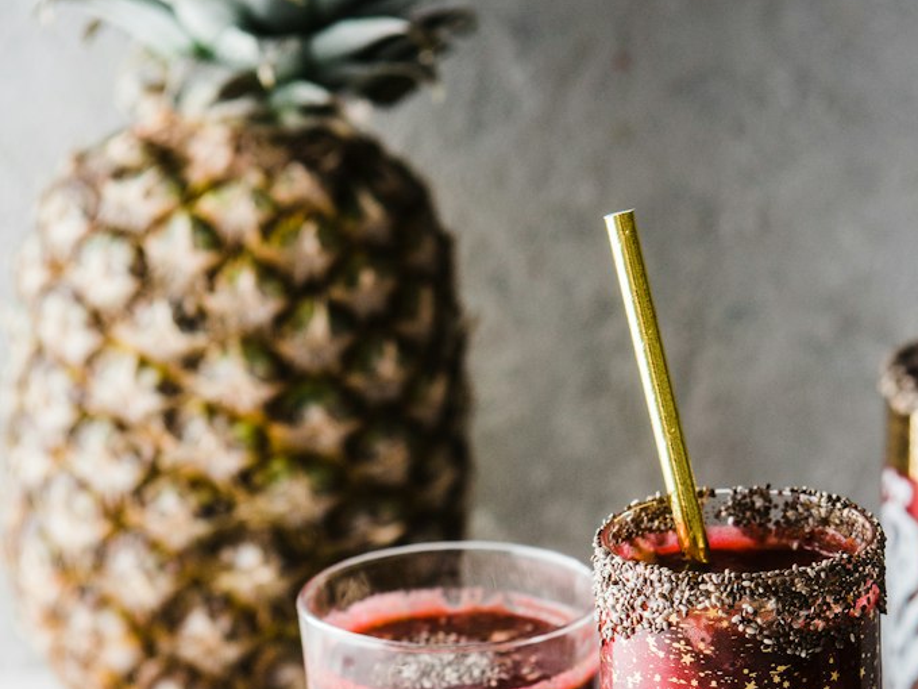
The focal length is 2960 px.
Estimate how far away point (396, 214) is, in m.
0.831
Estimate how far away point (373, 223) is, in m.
0.820
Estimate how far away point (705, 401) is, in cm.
95.2
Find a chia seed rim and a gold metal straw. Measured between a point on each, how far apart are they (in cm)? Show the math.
Chia seed rim: at (743, 591), depth ~ 59.7 cm
Gold metal straw: at (659, 385), depth ~ 61.3 cm
Gap across the image ~ 4.6 cm
Depth gap = 61.3 - 59.7 = 1.6 cm
Distance = sqrt(gap across the image**2 + depth gap**2) = sqrt(4.6**2 + 1.6**2) = 4.9 cm
